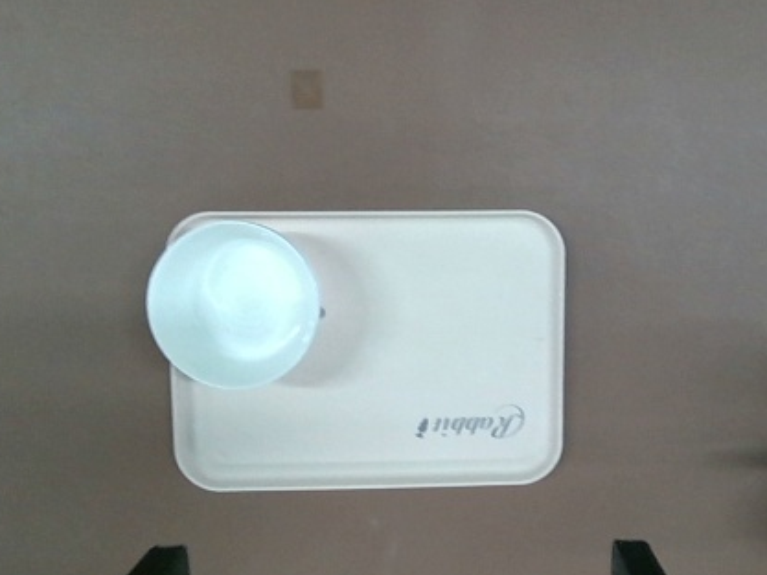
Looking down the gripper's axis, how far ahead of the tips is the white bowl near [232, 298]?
About 38.0 centimeters.
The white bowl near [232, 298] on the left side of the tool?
yes
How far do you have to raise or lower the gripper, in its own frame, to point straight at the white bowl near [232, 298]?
Go 2.0 centimeters up.
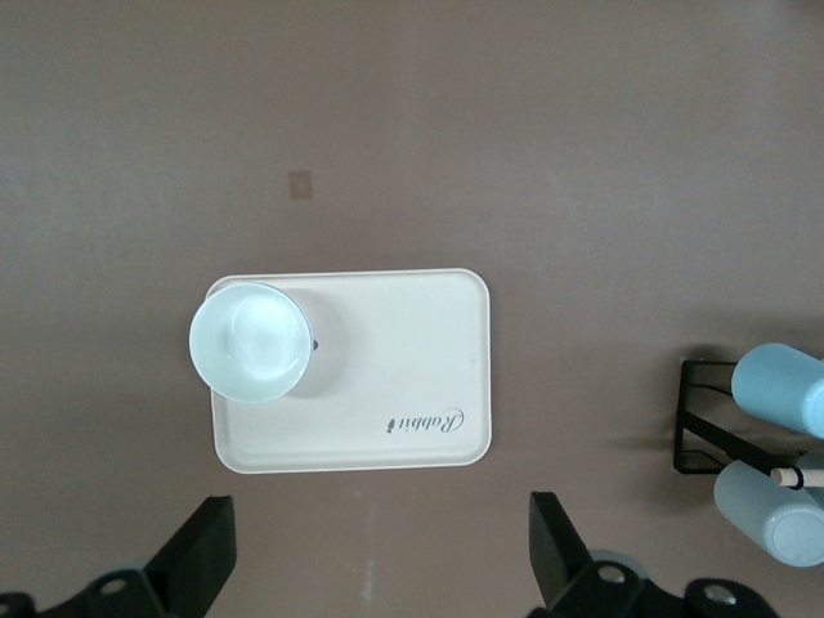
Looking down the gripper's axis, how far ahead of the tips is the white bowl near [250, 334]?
About 36.8 centimeters.
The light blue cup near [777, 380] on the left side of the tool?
no
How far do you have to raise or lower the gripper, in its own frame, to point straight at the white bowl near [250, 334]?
Go 0.9 centimeters up.
